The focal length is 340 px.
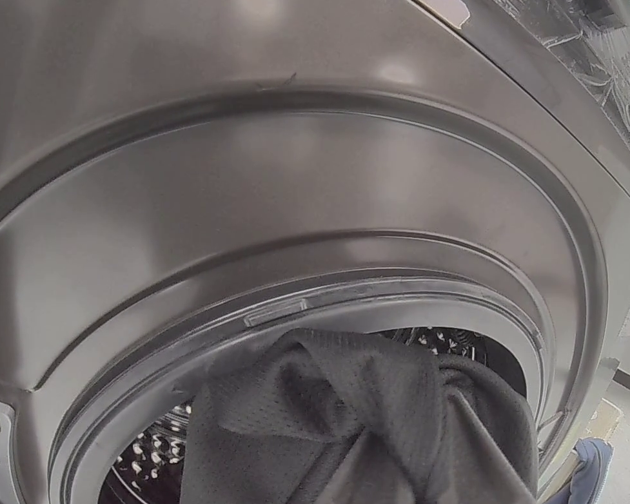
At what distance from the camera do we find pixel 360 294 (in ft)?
0.415

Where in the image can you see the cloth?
[315, 416]

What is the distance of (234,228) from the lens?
11.2cm

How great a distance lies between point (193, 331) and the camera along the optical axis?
0.114 metres

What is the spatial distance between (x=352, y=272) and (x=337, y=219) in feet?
0.070

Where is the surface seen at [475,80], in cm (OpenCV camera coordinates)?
(5.5, -6.3, 10.1)

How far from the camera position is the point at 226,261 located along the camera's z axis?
115 millimetres

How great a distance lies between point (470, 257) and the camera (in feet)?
0.480

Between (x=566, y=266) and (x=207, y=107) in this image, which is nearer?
(x=207, y=107)

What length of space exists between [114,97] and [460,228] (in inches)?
5.30

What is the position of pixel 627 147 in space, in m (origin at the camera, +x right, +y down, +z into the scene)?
(0.188, -0.062, 0.139)

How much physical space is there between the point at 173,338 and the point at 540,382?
0.227 meters

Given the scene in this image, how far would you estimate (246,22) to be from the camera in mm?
79

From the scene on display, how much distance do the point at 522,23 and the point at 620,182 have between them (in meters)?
0.133

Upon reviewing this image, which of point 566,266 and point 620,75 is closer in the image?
point 620,75

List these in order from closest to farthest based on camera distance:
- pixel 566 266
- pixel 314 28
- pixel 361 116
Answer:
pixel 314 28, pixel 361 116, pixel 566 266

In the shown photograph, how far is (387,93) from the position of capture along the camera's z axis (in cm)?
9.7

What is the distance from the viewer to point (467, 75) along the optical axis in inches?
3.93
